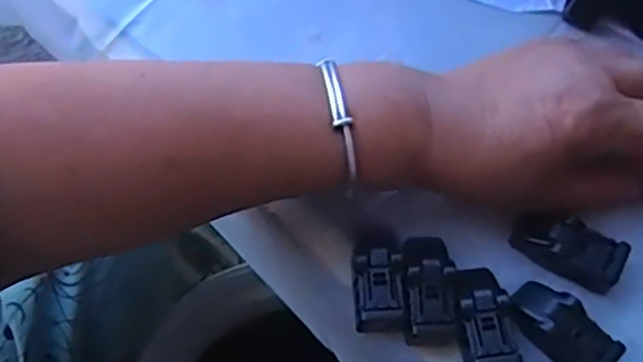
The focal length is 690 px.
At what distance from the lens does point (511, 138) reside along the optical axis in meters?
0.293

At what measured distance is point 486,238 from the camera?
0.335 m

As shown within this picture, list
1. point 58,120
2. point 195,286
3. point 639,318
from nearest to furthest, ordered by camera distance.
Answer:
point 58,120, point 639,318, point 195,286

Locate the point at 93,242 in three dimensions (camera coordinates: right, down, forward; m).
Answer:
(-0.095, 0.026, 0.289)

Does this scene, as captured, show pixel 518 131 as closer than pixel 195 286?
Yes

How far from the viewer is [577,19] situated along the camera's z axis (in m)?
0.379

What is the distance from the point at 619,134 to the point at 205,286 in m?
0.333

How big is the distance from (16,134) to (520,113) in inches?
7.86

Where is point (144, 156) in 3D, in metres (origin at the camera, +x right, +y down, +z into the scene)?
(-0.068, -0.009, 0.265)

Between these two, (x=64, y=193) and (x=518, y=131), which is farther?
(x=518, y=131)

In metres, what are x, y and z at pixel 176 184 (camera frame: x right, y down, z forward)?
(-0.058, 0.001, 0.276)

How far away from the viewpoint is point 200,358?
64.8 centimetres

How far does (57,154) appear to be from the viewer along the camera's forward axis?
0.843 feet

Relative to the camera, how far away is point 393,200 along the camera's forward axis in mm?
342

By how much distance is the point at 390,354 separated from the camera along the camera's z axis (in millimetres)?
315

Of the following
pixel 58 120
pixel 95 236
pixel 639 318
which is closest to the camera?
pixel 58 120

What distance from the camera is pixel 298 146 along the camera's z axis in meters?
0.282

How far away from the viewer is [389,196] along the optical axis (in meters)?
0.343

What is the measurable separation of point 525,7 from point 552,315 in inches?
7.03

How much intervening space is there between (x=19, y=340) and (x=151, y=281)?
0.290ft

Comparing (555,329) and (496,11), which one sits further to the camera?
(496,11)

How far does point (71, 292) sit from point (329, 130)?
21.7 centimetres
